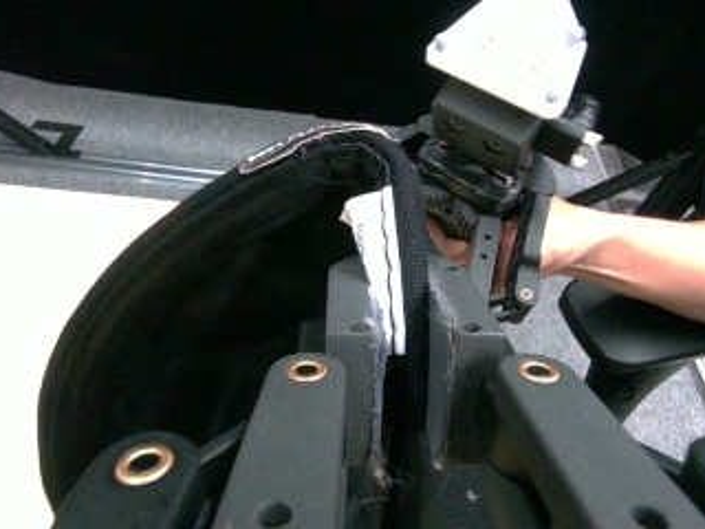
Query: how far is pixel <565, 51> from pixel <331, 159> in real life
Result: Approx. 126 millimetres.
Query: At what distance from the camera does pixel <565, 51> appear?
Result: Approx. 182 millimetres.
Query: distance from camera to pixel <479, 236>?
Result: Approx. 209 millimetres.
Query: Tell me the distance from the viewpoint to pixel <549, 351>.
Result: Approx. 1205 millimetres.
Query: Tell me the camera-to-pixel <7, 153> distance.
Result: Approx. 1357 millimetres.
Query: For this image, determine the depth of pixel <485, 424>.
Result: Approx. 78 millimetres.
